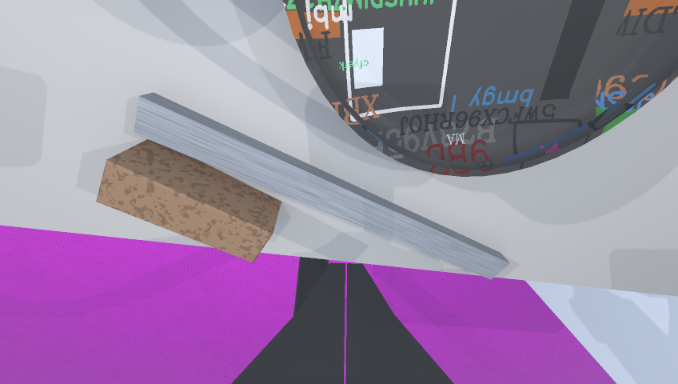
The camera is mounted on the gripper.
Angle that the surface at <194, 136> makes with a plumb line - 90°
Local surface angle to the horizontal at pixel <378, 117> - 27°
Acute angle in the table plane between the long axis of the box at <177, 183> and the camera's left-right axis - 34°
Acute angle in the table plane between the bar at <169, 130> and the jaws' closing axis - 29°
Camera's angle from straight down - 30°
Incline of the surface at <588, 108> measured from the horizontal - 29°
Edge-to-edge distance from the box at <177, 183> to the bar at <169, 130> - 0.4 centimetres
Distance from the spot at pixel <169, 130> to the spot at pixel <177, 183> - 2.4 centimetres
